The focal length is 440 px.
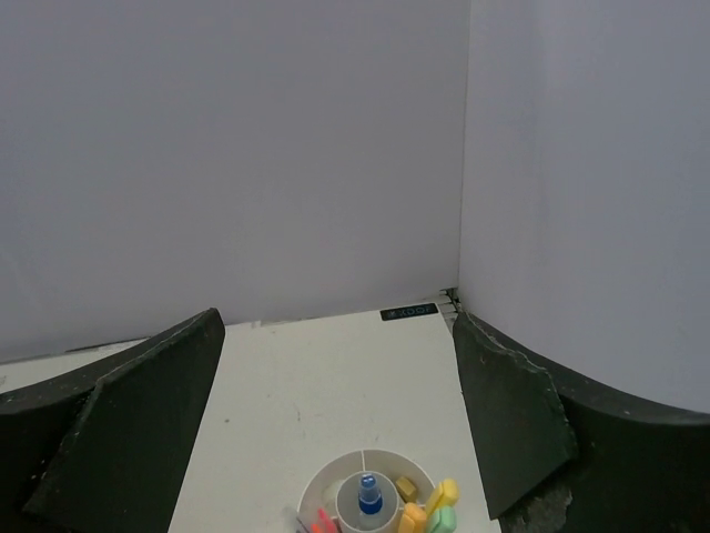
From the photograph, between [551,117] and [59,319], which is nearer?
[551,117]

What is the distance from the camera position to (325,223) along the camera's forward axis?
791mm

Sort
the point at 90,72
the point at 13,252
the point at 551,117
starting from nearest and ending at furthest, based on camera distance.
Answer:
the point at 551,117 → the point at 90,72 → the point at 13,252

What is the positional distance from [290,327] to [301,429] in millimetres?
241

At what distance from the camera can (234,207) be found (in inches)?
29.64

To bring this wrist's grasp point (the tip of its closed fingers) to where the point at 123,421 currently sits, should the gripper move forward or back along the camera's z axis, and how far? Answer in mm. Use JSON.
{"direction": "back", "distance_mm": 62}

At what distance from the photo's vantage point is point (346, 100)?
2.237 feet

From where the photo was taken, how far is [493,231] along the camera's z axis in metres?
0.674

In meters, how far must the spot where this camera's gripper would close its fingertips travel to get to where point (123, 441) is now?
0.076

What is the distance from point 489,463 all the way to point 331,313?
31.29 inches

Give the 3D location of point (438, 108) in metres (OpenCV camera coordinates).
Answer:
(0.136, -0.268, 0.706)

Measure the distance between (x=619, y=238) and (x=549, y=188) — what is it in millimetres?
123

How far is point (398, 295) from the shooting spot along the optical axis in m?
0.899

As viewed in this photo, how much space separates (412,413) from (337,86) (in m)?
0.511

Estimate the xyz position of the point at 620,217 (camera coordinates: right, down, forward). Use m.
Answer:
(0.239, -0.050, 0.387)

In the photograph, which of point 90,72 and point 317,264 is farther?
point 317,264

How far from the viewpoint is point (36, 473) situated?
64 millimetres

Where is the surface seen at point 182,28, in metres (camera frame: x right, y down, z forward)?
(-0.242, -0.342, 0.601)

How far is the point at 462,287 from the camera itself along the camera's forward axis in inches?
34.04

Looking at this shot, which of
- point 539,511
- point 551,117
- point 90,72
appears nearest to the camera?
point 539,511

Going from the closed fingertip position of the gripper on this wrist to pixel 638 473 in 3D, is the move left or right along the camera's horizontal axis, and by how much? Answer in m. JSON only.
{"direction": "right", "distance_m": 0.043}

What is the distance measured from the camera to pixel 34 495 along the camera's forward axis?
6.6 cm

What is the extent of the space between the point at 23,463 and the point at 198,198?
28.59 inches

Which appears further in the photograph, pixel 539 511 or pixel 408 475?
pixel 408 475

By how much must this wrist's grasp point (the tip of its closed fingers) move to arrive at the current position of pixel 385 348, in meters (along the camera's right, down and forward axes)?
(0.059, 0.116, 0.619)

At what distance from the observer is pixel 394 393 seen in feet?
2.242

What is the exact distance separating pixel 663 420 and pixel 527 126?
0.534 metres
